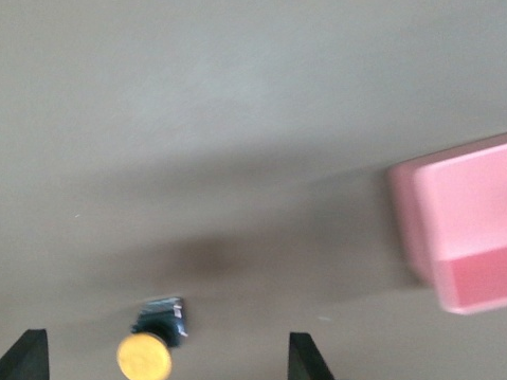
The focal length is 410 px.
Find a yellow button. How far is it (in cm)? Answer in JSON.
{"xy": [144, 357], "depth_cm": 29.5}
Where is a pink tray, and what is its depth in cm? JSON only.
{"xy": [464, 198], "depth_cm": 33.9}
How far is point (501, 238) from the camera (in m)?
0.343
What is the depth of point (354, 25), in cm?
32.5
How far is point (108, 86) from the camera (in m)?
0.344
